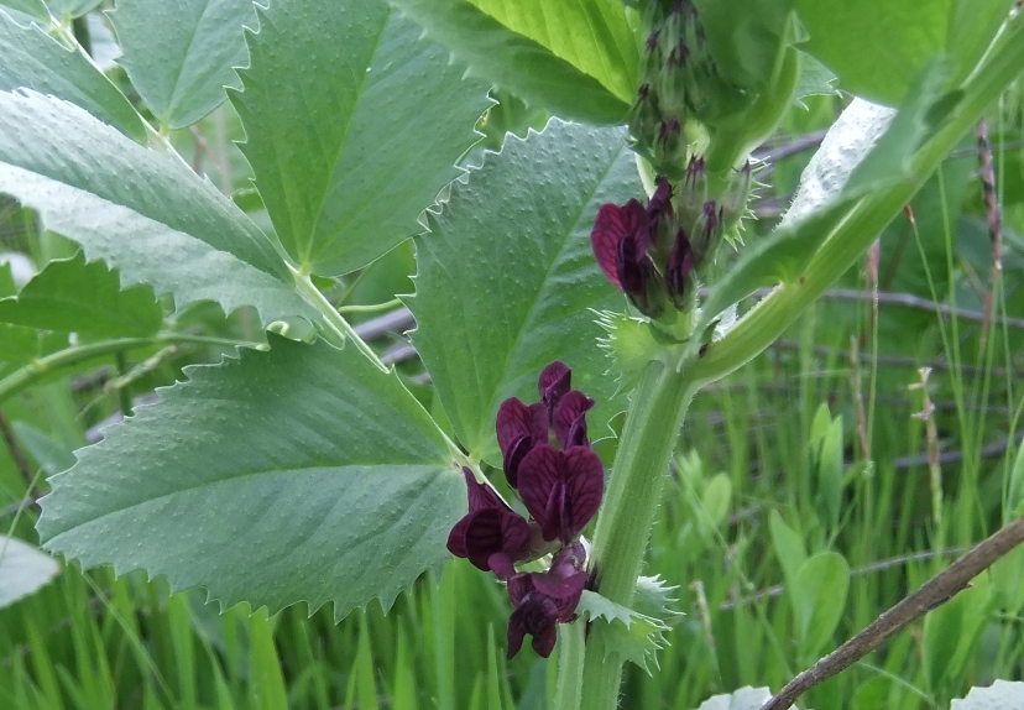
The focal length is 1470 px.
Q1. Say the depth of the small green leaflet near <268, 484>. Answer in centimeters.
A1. That's 19.1 centimeters.

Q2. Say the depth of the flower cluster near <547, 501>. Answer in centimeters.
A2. That's 17.1 centimeters.

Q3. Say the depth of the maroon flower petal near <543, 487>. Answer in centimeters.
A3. That's 17.1 centimeters.

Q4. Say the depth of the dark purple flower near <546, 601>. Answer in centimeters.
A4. That's 16.5 centimeters.

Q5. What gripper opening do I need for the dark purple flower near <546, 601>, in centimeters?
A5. Best guess: 0.8 centimeters.

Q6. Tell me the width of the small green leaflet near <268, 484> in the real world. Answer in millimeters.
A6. Around 36 millimeters across.

